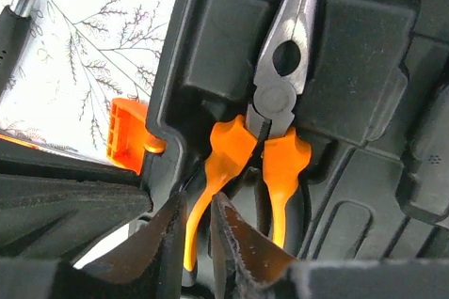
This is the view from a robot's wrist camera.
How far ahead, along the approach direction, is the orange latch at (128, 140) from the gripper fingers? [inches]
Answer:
2.1 inches
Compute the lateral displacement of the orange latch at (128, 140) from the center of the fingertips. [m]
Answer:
Left by 0.038 meters
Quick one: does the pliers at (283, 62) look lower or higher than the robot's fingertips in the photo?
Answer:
Higher
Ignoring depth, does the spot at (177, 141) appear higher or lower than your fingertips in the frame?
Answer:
Higher
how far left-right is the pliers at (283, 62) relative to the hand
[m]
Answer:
Right by 0.030 meters
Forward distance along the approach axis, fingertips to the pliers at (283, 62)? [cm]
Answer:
2.6 centimeters
